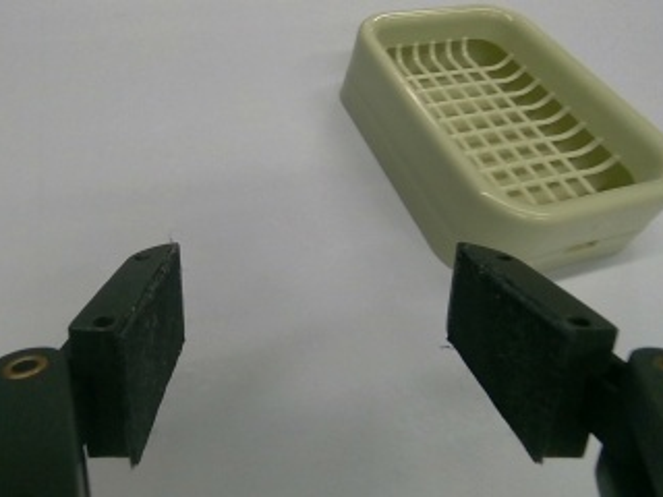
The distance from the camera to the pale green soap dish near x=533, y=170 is 7 in.
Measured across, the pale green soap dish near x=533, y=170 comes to 5 in.
